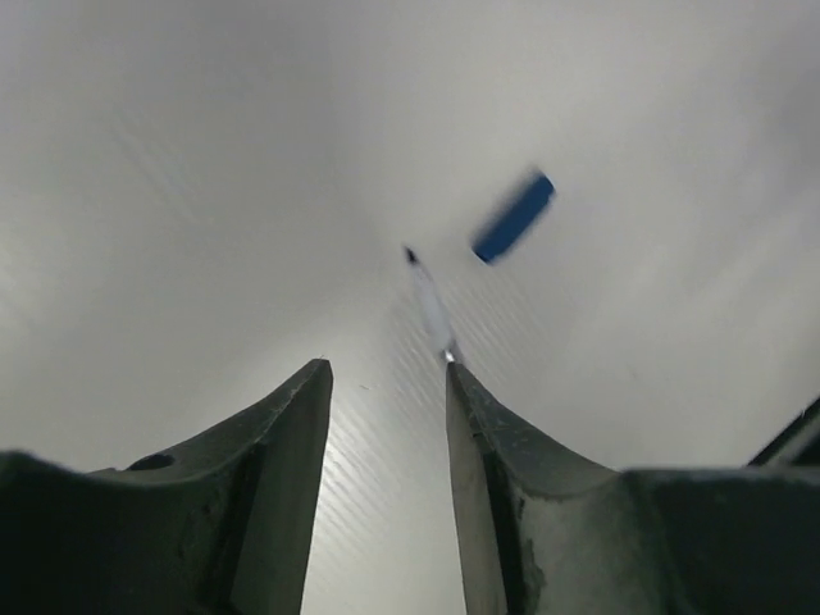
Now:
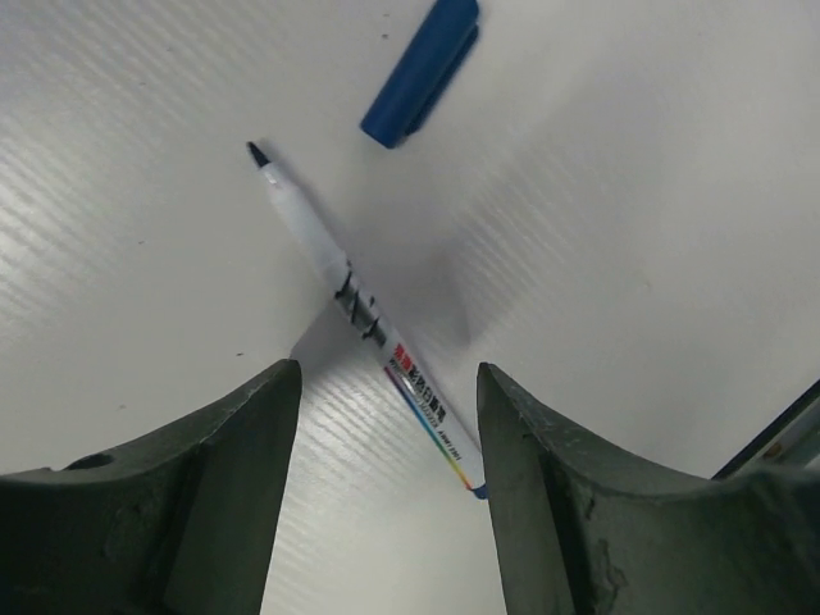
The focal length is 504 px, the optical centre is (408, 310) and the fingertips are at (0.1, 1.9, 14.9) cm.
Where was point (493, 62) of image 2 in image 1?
[558, 222]
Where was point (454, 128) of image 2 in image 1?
[528, 260]
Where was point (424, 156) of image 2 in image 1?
[508, 275]
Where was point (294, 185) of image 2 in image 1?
[428, 280]
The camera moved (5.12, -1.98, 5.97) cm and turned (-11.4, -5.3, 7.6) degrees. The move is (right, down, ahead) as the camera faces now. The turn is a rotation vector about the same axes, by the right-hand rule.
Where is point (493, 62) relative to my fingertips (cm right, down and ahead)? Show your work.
In image 1: (558, 222)
Lens distortion: small
Corrected for the turn = (558, 222) rotated by (11.4, 5.3, -7.6) degrees = (600, 84)
Shift in x = 600 − 493 = 107 px
Pixels from centre = 600 − 408 = 192 px
Depth = (focal length × move right − pixels from centre × move ahead) / shift = (504 × 5.12 − 192 × 5.97) / 107 = (2580.48 − 1146.24) / 107 = 1434.24 / 107 = 13.4 cm
Right of the camera = (x − centre x) × depth / focal length = (493 − 408) × 13.4 / 504 = 2.3 cm
Down from the camera = (y − centre y) × depth / focal length = (62 − 310) × 13.4 / 504 = -6.6 cm
From the fingertips = (right, down, depth) − fingertips = (2.3, -6.6, 13.4) − (0.1, 1.9, 14.9) = (2.2, -8.5, -1.5) cm
Would the fingertips close on that exact spot? no
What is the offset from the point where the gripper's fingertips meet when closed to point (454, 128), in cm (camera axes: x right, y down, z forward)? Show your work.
In image 1: (528, 260)
Lens distortion: small
Corrected for the turn = (528, 260) rotated by (11.4, 5.3, -7.6) degrees = (570, 132)
Shift in x = 570 − 454 = 116 px
Pixels from centre = 570 − 408 = 162 px
Depth = (focal length × move right − pixels from centre × move ahead) / shift = (504 × 5.12 − 162 × 5.97) / 116 = (2580.48 − 967.14) / 116 = 1613.34 / 116 = 13.9 cm
Right of the camera = (x − centre x) × depth / focal length = (454 − 408) × 13.9 / 504 = 1.3 cm
Down from the camera = (y − centre y) × depth / focal length = (128 − 310) × 13.9 / 504 = -5.0 cm
From the fingertips = (right, down, depth) − fingertips = (1.3, -5.0, 13.9) − (0.1, 1.9, 14.9) = (1.2, -6.9, -1.0) cm
Would the fingertips close on that exact spot? no
